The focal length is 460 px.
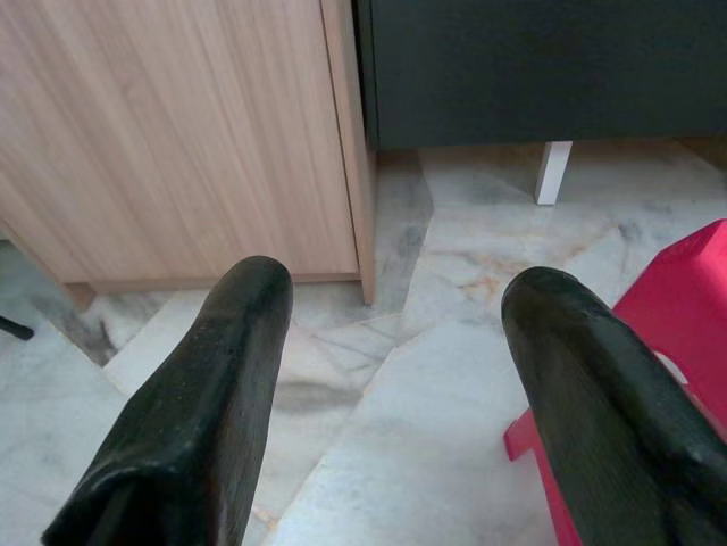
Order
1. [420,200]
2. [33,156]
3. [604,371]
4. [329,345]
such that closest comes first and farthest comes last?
[604,371] → [33,156] → [329,345] → [420,200]

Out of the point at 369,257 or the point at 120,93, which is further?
the point at 369,257

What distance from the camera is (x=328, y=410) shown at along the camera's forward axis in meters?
0.715

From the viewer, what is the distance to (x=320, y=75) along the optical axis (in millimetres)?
520

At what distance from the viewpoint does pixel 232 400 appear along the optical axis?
0.063 meters

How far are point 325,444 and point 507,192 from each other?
2.173 ft

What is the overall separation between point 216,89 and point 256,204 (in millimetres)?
176

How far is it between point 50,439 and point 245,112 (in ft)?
1.969

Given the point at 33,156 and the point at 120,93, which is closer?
the point at 120,93

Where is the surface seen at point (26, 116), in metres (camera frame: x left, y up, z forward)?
(0.422, 0.193, 0.571)

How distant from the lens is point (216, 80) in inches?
20.74

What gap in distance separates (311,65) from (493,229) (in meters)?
0.563

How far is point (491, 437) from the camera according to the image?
66.5cm

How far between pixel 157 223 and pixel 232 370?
71.0 centimetres

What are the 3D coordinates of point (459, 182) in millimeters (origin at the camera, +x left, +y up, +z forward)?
(-218, 203, 1052)

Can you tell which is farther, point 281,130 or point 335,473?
point 335,473

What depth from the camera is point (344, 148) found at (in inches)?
23.35

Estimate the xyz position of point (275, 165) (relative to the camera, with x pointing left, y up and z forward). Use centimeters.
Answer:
(11.9, 14.1, 61.6)

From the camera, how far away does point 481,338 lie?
2.553 ft

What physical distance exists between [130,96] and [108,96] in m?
0.026

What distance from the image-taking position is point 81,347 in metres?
0.829

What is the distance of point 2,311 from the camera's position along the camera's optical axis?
90.6 centimetres

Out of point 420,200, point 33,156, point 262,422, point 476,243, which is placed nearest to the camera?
point 262,422
